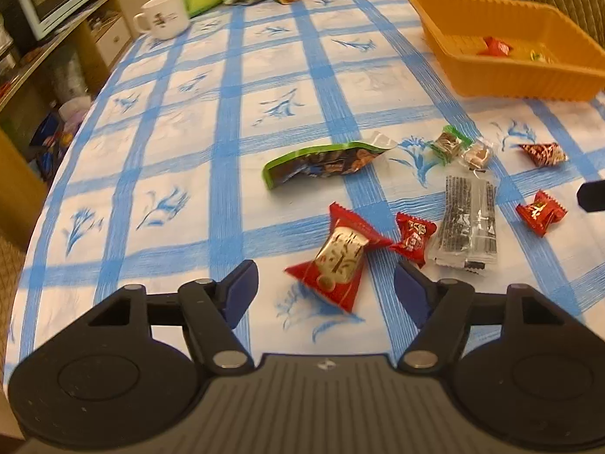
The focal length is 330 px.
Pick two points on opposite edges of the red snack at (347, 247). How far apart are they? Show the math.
Actual size ≈ 6.0 cm
Edge pixels: (317, 292), (366, 221)
Apparent size = √((366 - 317)² + (292 - 221)²) = 86 px
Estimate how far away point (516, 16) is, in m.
0.401
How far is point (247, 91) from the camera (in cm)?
38.2
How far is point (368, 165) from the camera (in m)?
0.286
